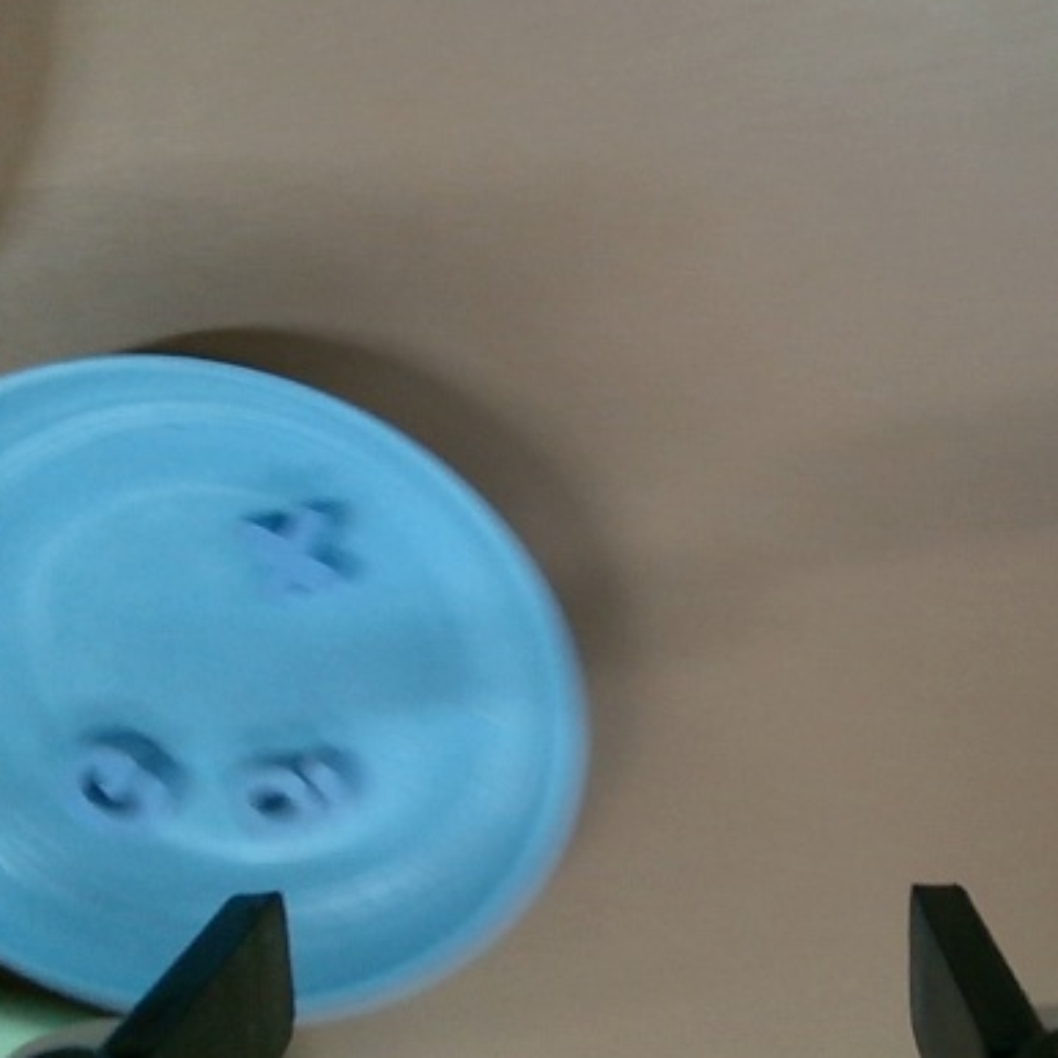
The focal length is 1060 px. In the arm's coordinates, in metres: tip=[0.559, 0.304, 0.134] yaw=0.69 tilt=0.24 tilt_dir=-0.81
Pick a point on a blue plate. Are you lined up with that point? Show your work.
Blue plate: at (160, 640)
Going straight down, the gripper lands at: (615, 566)
Error right in the image ≈ -0.125 m
Error up in the image ≈ -0.016 m
Image right, in the arm's axes = (cos(yaw), sin(yaw)) = (cos(0.69), sin(0.69)) = (0.771, 0.637)
Image up, in the arm's axes = (-sin(yaw), cos(yaw)) = (-0.637, 0.771)
Move = error right * image right + error up * image up = -0.125 * (0.771, 0.637) + (-0.016) * (-0.637, 0.771) = (-0.086, -0.092) m
New position = tip + move = (0.559, 0.304) + (-0.086, -0.092) = (0.473, 0.212) m
Distance to move = sqrt((-0.086)^2 + (-0.092)^2) = 0.126 m
Lined up (within 0.02 m)? 0.126 >= 0.02, so no
